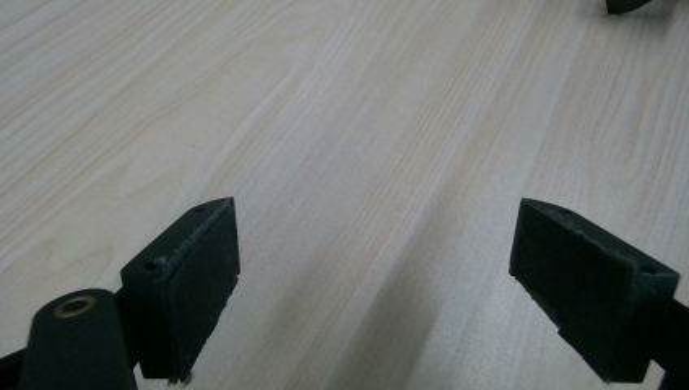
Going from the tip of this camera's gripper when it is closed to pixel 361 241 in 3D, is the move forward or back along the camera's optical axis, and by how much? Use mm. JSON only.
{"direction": "forward", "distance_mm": 28}

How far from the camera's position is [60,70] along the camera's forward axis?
0.562ft

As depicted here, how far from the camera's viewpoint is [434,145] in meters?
0.16

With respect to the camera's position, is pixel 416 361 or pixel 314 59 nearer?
pixel 416 361

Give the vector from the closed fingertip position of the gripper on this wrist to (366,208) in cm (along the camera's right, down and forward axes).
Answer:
(0.0, -0.2, 3.4)

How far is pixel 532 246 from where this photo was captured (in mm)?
86

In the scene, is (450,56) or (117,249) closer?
(117,249)

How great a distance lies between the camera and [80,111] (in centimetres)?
16.2

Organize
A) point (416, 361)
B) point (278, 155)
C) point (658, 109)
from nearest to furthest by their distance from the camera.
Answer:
point (416, 361) → point (278, 155) → point (658, 109)

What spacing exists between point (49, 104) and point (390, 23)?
0.17 m

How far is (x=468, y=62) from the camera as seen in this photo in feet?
0.61

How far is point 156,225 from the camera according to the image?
0.14 m

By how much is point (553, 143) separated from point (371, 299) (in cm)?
11.4

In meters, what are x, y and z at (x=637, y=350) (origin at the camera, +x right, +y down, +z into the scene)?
(0.055, 0.029, 0.065)

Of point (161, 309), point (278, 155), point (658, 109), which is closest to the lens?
point (161, 309)

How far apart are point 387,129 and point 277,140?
5.1 centimetres

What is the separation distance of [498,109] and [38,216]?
20.7 cm

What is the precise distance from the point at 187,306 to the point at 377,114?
12.5 centimetres

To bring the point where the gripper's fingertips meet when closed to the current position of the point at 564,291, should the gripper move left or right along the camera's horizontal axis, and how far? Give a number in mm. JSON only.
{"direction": "right", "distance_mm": 39}

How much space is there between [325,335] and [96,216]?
0.338ft

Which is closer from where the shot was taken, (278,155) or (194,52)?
(278,155)

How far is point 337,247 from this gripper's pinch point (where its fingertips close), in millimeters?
32

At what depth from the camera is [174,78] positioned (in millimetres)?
172

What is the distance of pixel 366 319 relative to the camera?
0.13 m

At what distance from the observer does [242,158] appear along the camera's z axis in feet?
0.51

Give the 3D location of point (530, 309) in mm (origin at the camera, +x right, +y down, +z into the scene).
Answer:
(70, 43, 133)

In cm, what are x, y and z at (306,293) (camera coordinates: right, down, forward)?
(-1.4, 3.7, 13.2)
